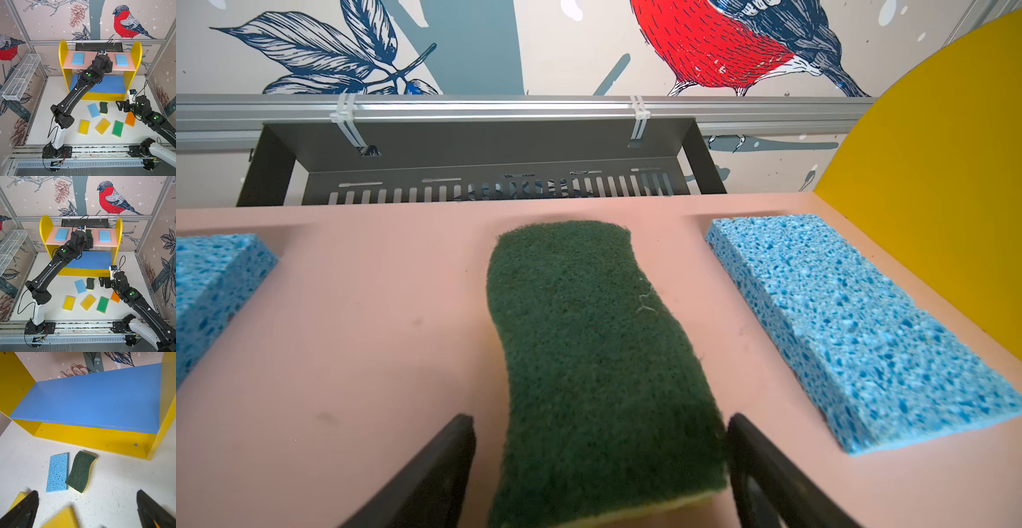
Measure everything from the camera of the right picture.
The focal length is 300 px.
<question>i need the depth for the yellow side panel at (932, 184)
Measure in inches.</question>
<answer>Estimated at 6.9 inches.</answer>
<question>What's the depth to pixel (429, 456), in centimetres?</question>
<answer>Roughly 7.5 centimetres from the viewpoint.</answer>
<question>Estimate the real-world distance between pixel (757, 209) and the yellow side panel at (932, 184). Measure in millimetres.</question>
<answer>Best guess: 91 millimetres.</answer>
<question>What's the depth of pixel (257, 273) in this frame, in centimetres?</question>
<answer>13.7 centimetres, roughly.</answer>
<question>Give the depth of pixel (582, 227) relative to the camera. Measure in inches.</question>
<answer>Pixel (582, 227) sits about 6.2 inches away.</answer>
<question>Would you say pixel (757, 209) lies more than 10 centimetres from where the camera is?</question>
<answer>yep</answer>
